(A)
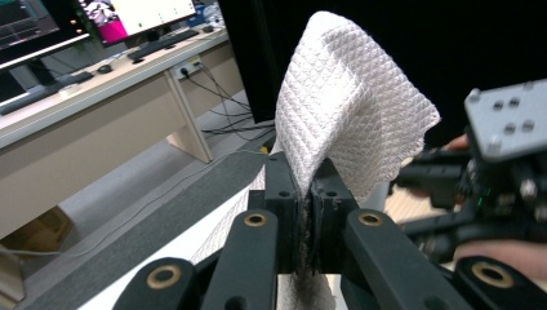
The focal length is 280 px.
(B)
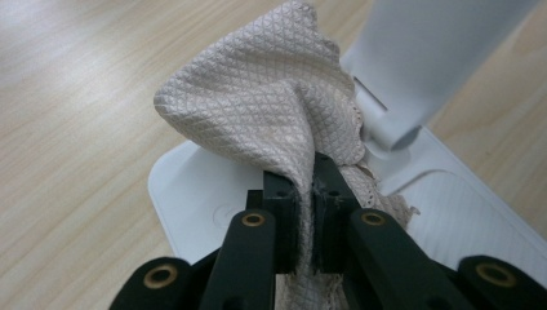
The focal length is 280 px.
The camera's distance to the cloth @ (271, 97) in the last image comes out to 0.09 metres.
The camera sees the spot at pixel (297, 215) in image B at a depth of 0.08 metres.
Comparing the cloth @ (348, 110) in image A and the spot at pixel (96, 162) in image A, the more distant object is the spot at pixel (96, 162) in image A.
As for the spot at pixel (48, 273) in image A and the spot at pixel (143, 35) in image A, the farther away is the spot at pixel (143, 35) in image A.
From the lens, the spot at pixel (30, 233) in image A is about 1.47 metres away.
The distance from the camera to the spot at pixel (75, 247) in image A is 1.56 metres.
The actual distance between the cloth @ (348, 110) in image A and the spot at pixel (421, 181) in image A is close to 0.17 metres.
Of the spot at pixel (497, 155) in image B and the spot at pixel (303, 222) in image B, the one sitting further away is the spot at pixel (497, 155) in image B.
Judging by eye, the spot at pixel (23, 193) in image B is 0.15 metres from the camera.
